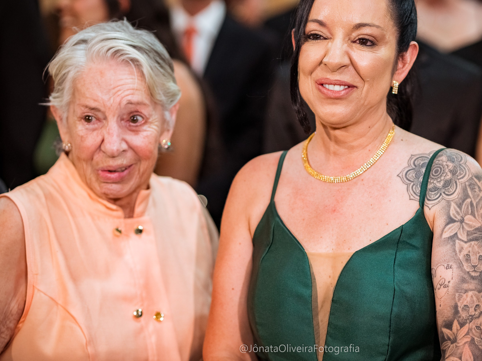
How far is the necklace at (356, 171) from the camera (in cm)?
190.0
